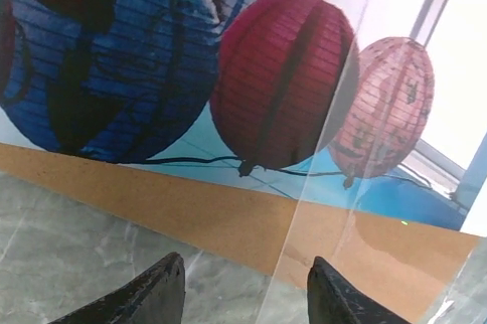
> How big is the red lantern seen at column 378, row 136 along its longest side? In centimetres, please. Round it.
6 cm end to end.
